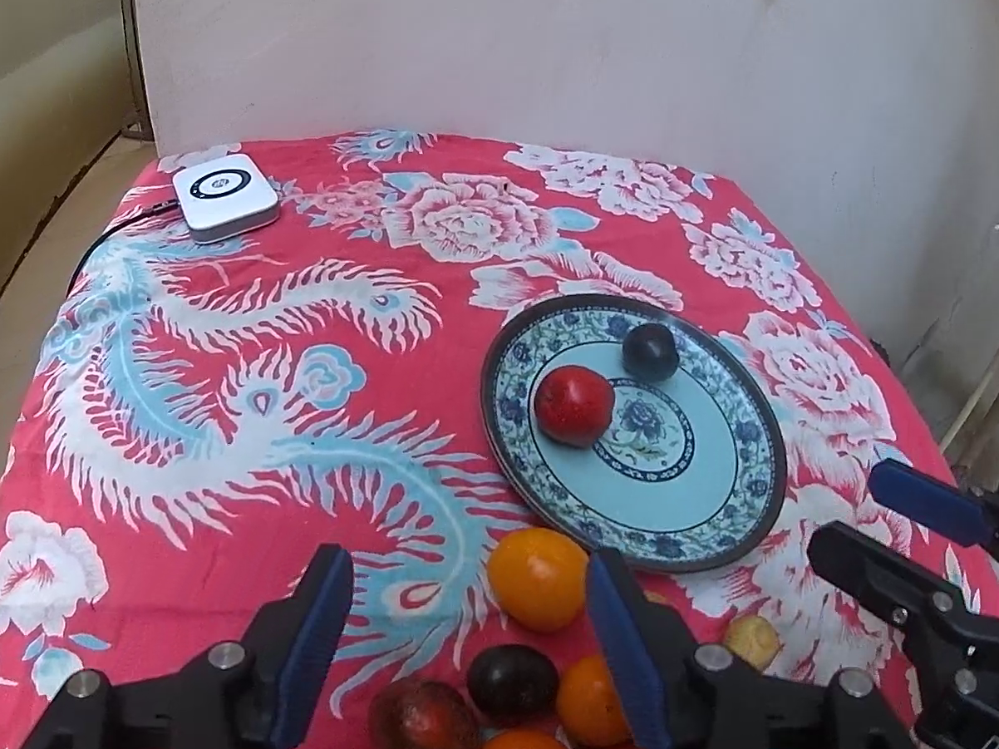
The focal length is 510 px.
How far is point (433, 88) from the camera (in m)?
0.339
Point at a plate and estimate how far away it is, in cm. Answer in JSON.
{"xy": [727, 548], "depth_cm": 17.9}
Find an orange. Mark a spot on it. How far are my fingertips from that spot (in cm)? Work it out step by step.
Where the fingertips would meet: pixel (462, 558), depth ≈ 13.1 cm
Orange: pixel (538, 578), depth ≈ 14.8 cm
Ahead = object depth - fingertip depth = 14.8 - 13.1 = 1.7 cm
Right of the fingertips ≈ 2.3 cm
Down from the fingertips ≈ 1.1 cm
Straight-line distance = √(ahead² + right² + down²) = √(1.7² + 2.3² + 1.1²) = 3.1 cm
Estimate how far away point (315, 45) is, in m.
0.289
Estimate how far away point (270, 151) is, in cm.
33.3
